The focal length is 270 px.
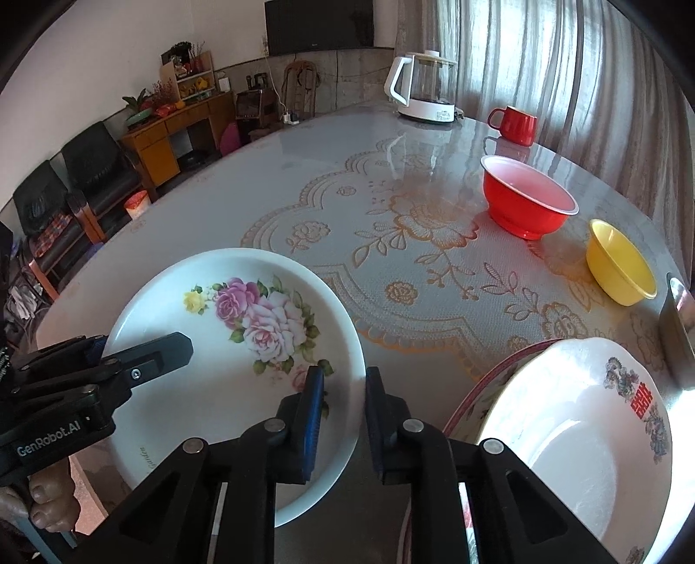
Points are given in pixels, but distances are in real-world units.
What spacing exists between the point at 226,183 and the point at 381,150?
0.725 ft

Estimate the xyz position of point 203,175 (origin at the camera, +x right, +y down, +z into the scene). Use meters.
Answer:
(-0.203, -0.187, 0.322)

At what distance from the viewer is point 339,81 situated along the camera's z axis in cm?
152.5

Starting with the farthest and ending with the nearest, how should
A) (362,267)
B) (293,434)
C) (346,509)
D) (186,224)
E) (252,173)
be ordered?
1. (252,173)
2. (186,224)
3. (362,267)
4. (346,509)
5. (293,434)

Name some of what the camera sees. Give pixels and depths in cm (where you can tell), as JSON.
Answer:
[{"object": "yellow bowl", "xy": [621, 265]}, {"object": "wooden cabinet", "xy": [157, 156], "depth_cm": 170.4}, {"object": "white kettle", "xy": [426, 91], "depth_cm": 41.5}, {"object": "red bowl", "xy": [526, 204], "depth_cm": 17.9}, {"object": "red-rimmed plate", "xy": [482, 382], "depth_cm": 10.8}, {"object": "red mug", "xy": [513, 124], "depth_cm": 41.4}]

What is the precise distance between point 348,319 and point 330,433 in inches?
2.03

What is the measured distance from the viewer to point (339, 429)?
10.1cm

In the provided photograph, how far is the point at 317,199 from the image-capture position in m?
0.254

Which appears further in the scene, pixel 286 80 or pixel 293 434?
pixel 286 80

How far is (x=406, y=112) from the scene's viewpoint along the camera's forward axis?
1.517 ft

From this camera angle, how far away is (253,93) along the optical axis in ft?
5.760

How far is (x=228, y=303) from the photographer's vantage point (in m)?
0.149

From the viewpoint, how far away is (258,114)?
187.6 cm

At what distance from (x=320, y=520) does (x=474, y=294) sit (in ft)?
0.570

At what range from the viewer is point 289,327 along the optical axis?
14.0cm

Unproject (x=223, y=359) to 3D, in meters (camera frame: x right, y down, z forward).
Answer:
(-0.069, 0.033, 0.142)

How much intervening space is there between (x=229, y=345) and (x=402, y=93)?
58.6 centimetres

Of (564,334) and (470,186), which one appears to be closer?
(564,334)
